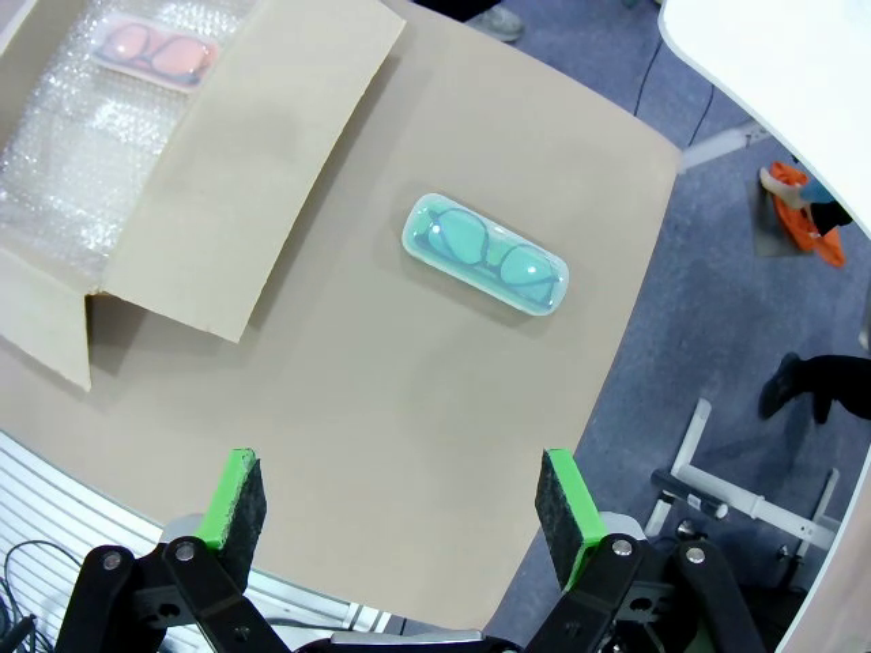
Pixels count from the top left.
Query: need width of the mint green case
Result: about 2.4 inches
